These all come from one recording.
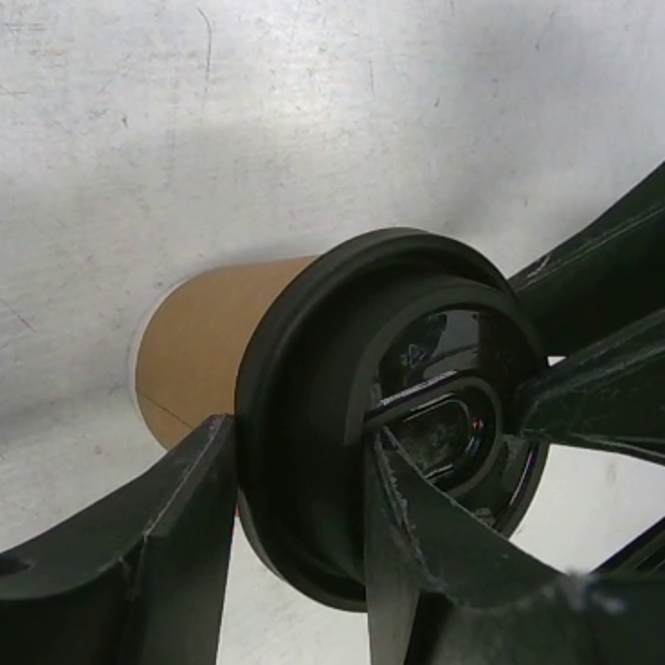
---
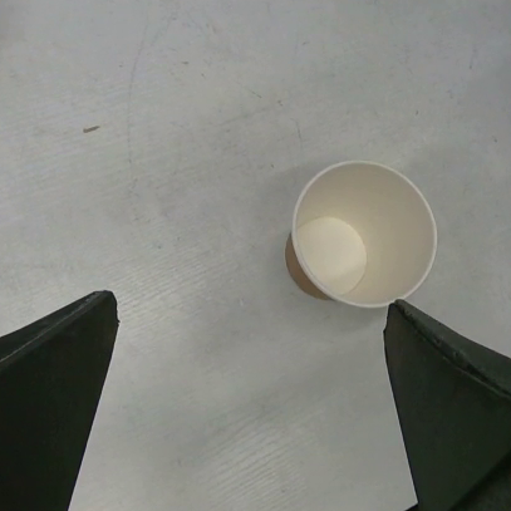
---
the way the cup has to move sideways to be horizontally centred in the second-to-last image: right.
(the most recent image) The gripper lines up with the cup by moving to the right.
